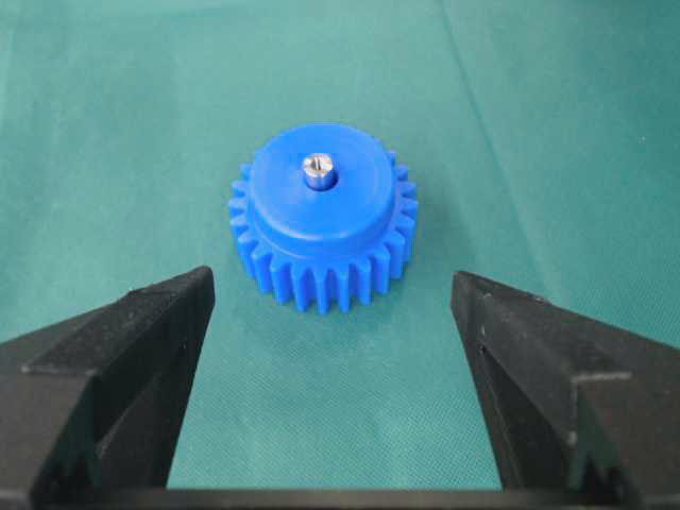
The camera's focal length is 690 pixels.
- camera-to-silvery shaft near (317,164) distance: 275 millimetres
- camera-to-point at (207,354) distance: 288 millimetres
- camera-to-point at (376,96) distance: 359 millimetres
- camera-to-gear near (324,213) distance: 269 millimetres
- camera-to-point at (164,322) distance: 118 millimetres
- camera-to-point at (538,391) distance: 108 millimetres
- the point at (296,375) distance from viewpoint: 282 millimetres
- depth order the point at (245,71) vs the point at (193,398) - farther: The point at (245,71)
